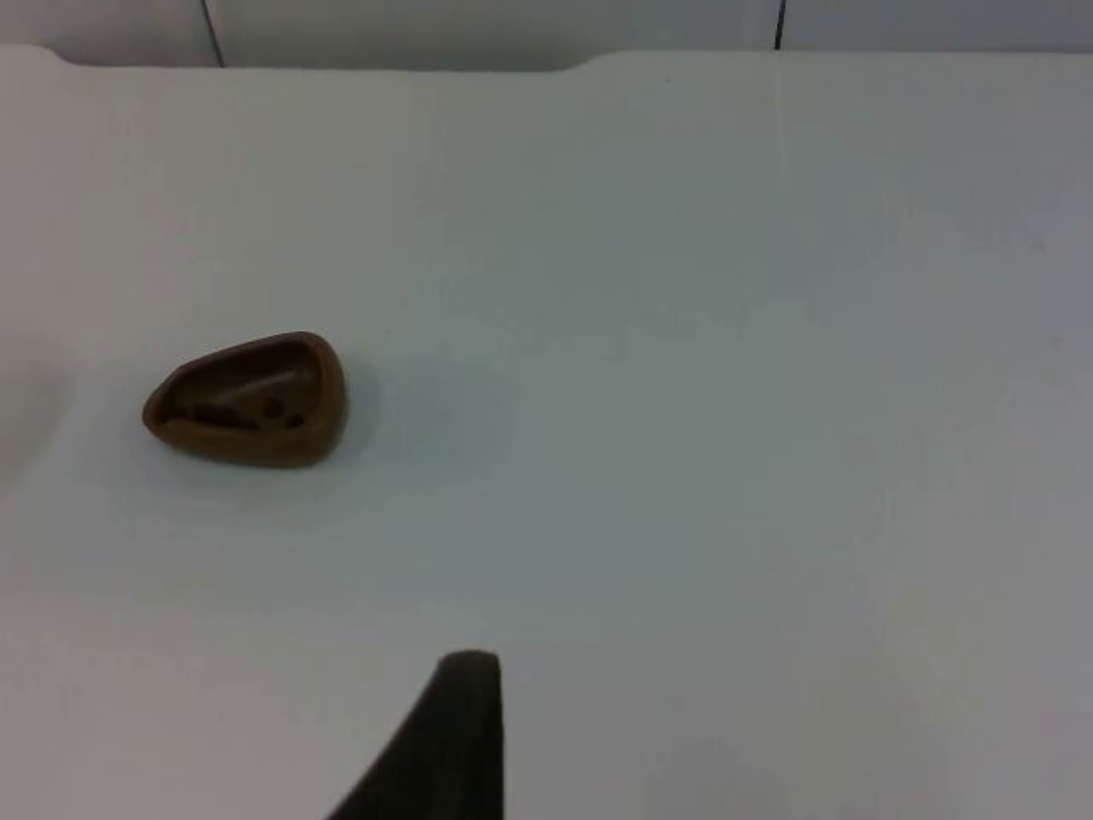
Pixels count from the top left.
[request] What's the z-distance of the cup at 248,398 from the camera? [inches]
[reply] ~20.0 in
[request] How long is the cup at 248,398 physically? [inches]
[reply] ~3.8 in
